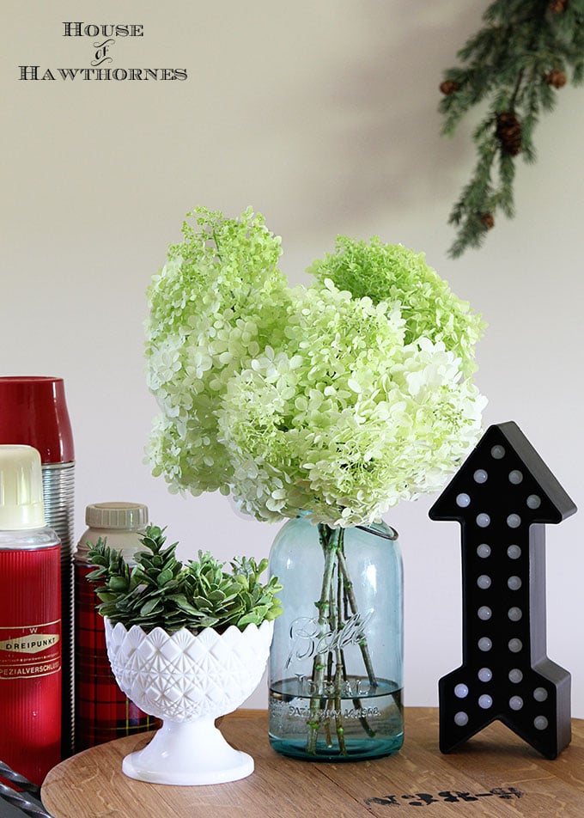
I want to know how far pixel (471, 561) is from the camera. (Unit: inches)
About 52.4 inches.
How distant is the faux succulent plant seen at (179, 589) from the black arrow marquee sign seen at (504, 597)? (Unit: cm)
It's about 28.5 centimetres.
